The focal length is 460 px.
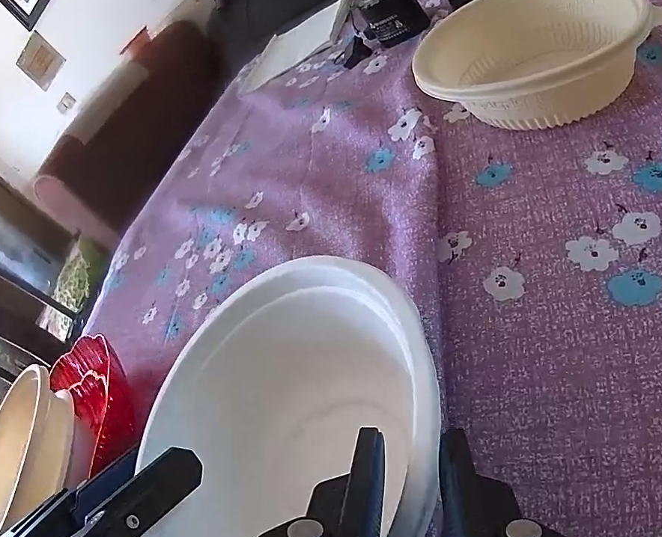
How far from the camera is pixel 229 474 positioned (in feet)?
0.596

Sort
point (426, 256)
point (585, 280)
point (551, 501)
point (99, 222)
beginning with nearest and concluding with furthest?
point (551, 501) < point (585, 280) < point (426, 256) < point (99, 222)

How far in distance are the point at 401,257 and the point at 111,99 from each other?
1.576m

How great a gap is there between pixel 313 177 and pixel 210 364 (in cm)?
18.6

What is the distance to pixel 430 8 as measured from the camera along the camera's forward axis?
43.8cm

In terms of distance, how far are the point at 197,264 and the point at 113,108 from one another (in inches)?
53.12

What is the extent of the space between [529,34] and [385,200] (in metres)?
0.160

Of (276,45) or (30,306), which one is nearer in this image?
(276,45)

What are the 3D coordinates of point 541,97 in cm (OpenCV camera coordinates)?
(9.7, -8.5, 19.3)

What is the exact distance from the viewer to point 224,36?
5.225 feet

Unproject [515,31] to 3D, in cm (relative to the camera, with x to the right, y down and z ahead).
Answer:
(11.9, -16.9, 27.0)

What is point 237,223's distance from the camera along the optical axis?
375 mm

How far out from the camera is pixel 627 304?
14.4 cm

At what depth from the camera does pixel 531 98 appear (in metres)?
0.195

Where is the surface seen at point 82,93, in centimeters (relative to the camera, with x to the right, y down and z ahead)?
(-143.9, -101.6, 220.7)

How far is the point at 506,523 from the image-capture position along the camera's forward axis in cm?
7.1

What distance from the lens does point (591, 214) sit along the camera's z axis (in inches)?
6.94

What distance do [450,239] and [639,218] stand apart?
0.301 feet

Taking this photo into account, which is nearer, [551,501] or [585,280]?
[551,501]

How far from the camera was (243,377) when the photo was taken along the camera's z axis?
0.633 feet

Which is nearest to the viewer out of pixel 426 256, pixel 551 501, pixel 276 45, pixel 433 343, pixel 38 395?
pixel 551 501

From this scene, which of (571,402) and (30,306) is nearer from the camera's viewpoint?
(571,402)

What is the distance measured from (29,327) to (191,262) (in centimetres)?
146.2
